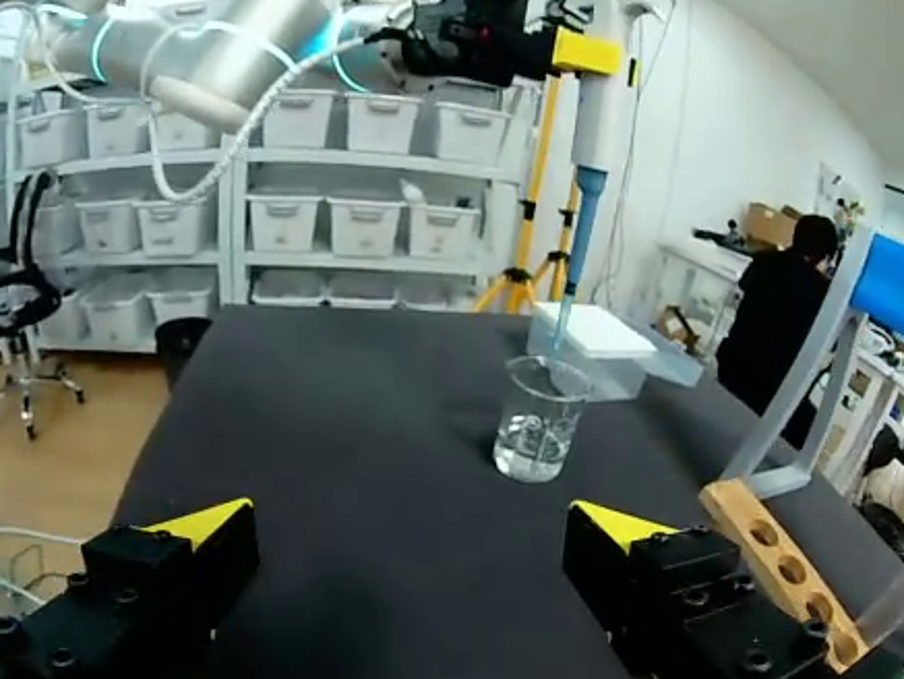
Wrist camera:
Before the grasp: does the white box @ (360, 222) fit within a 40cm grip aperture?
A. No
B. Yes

B

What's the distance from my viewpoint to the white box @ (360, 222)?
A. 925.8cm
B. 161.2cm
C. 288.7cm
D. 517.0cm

B

